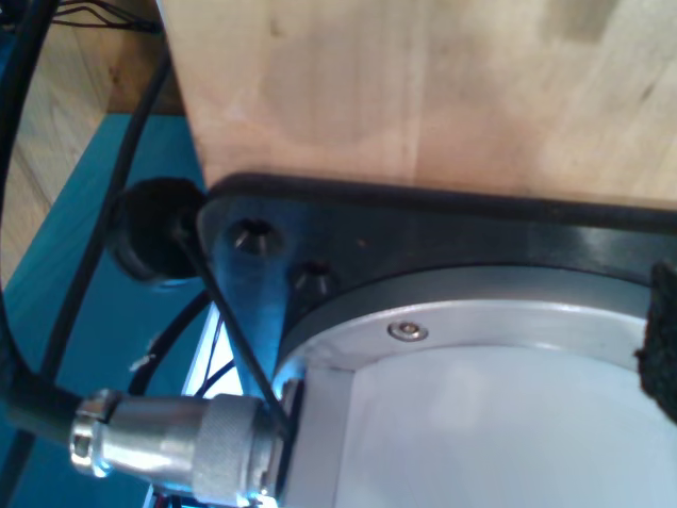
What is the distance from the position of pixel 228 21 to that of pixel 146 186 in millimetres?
51

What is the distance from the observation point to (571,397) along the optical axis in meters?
0.125

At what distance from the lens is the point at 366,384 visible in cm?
14.1

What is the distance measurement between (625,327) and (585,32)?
61 millimetres

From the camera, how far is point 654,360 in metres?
0.127

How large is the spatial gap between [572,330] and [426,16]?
7.0 cm

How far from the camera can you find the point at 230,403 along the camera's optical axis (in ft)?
0.504

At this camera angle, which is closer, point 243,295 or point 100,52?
point 243,295

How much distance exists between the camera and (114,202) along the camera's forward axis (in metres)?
0.137

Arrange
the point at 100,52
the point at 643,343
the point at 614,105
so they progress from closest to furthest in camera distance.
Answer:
the point at 614,105 < the point at 643,343 < the point at 100,52

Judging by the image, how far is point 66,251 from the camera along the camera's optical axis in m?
1.042

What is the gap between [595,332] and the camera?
0.129 meters

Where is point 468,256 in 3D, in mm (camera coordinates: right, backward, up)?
(25, -126, 0)

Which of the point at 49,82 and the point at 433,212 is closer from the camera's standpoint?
the point at 433,212

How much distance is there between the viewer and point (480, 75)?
0.099 metres

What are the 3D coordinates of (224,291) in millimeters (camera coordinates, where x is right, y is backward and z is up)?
(-26, -150, -9)

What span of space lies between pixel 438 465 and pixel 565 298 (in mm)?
39

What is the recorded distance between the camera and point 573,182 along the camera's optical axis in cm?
11.4

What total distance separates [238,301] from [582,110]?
8.6 centimetres

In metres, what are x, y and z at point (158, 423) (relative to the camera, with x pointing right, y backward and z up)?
(-0.041, -0.149, -0.039)

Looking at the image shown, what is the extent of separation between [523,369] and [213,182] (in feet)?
0.233

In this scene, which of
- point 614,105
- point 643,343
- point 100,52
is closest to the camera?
point 614,105
